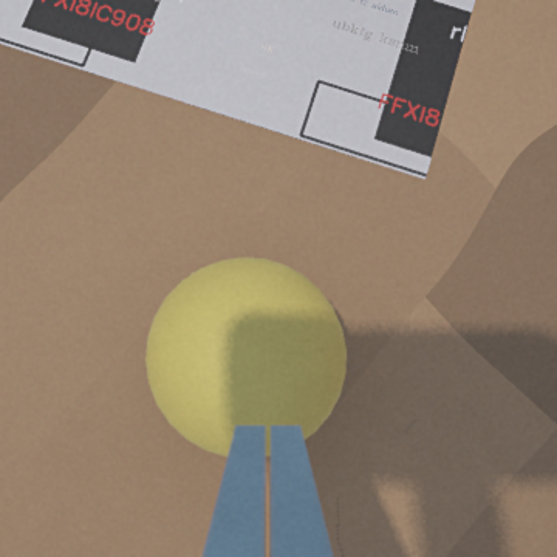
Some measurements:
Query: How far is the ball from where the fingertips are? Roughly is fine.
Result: Approximately 27 millimetres.
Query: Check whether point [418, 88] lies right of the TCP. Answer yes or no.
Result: Yes.
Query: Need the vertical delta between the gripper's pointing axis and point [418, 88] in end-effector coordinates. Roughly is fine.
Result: Up by 31 millimetres.
